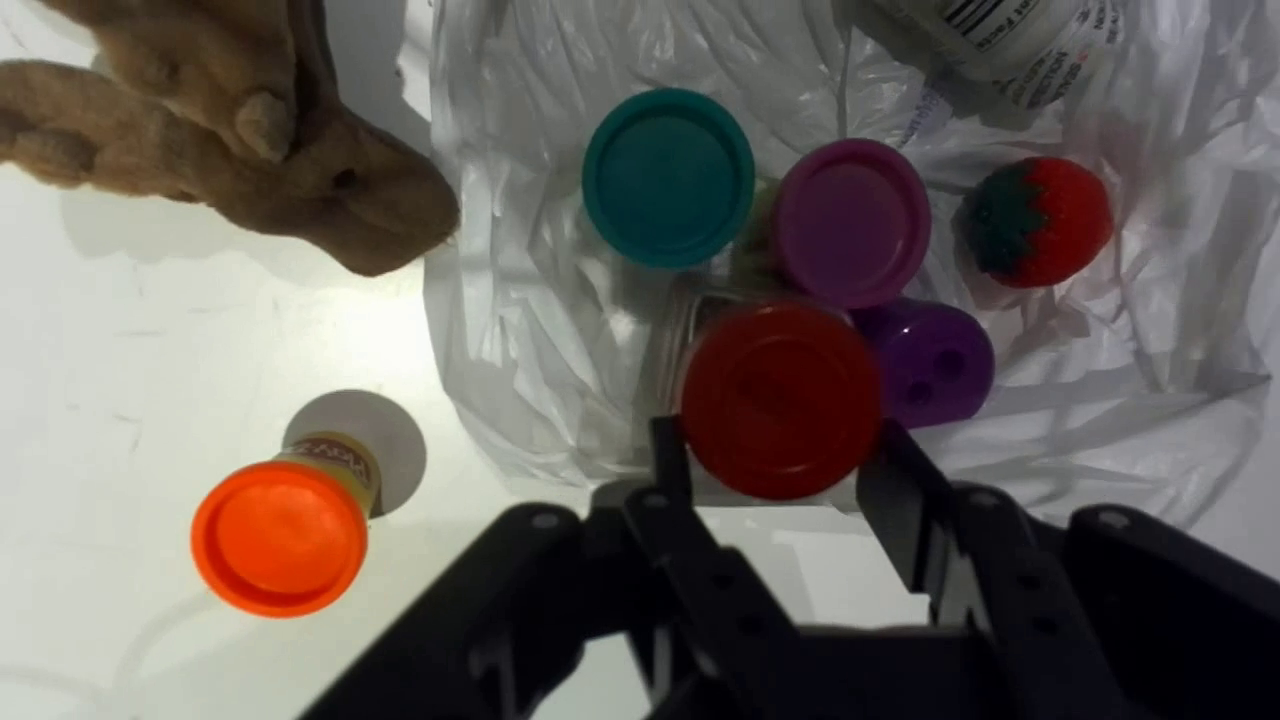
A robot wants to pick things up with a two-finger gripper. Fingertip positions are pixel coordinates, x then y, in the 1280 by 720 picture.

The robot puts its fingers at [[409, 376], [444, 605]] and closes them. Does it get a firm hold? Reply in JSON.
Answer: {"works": false, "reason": "slips"}

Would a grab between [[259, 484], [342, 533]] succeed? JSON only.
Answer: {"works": false, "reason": "too_narrow"}

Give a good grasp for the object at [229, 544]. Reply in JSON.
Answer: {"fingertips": [[210, 446], [399, 553]]}

